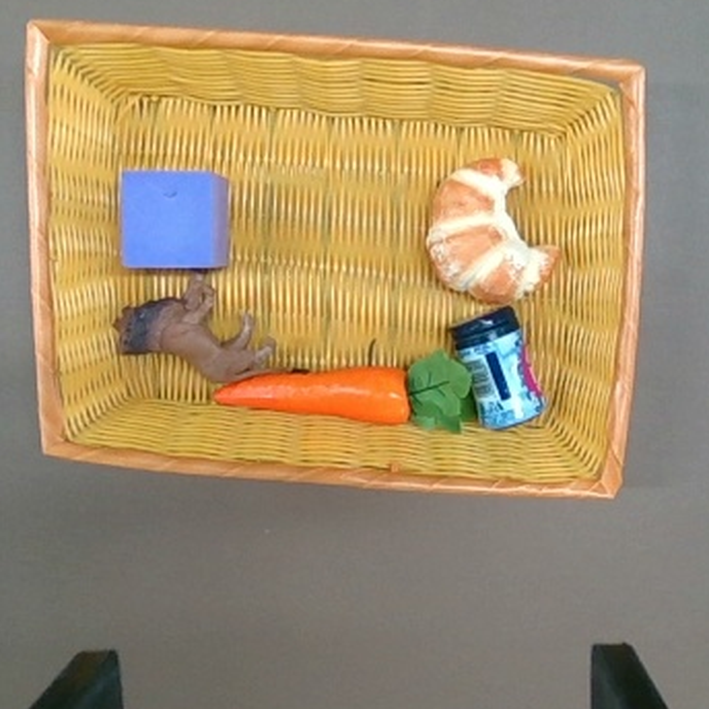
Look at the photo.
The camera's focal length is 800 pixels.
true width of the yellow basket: 40 centimeters
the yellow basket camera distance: 57 centimeters
